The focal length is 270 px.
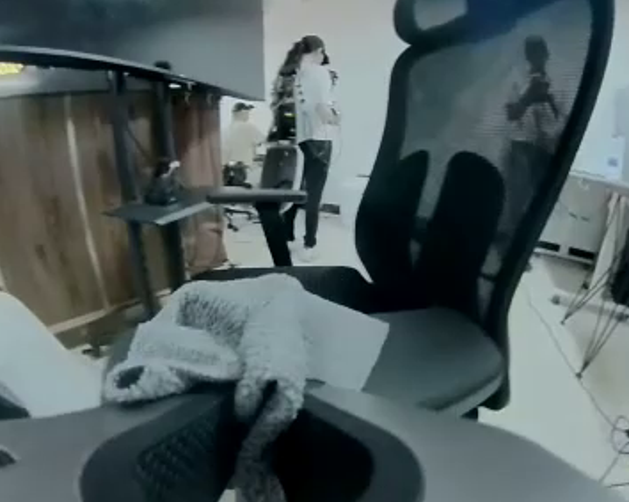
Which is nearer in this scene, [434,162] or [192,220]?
[434,162]

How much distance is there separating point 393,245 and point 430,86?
0.332 m

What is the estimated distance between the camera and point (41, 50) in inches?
10.92

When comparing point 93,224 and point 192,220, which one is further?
point 192,220

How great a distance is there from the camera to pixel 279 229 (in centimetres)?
67.0

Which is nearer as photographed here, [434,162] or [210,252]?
[434,162]

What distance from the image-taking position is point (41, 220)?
2.005 ft

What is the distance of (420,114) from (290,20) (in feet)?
10.032

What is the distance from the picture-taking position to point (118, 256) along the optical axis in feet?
2.835

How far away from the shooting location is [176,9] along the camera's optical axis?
0.576 metres

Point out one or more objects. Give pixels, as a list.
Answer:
- cloth [217,330]

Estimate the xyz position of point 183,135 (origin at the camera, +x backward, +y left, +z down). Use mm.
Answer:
(-966, 525, -486)

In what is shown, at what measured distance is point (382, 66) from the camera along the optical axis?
90.20 inches

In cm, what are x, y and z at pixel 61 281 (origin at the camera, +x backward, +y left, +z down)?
(-70.1, 90.5, 11.6)

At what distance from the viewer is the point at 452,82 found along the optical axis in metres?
0.430

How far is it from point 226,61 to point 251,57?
0.217 metres

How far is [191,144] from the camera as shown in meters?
1.002

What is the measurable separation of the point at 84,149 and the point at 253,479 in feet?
3.470
